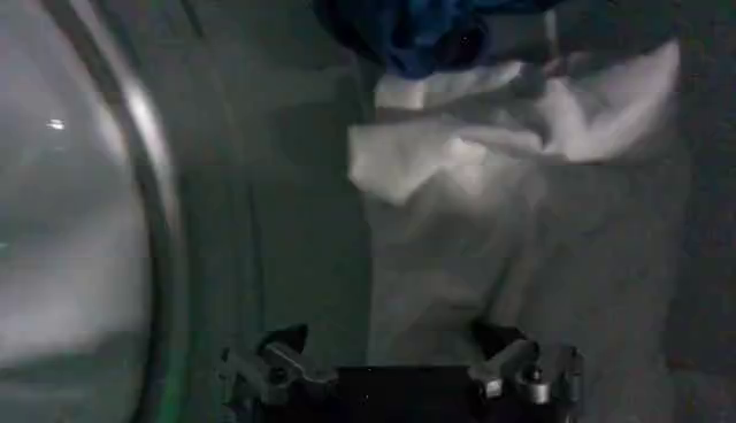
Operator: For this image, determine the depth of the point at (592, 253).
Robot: About 19.9 cm
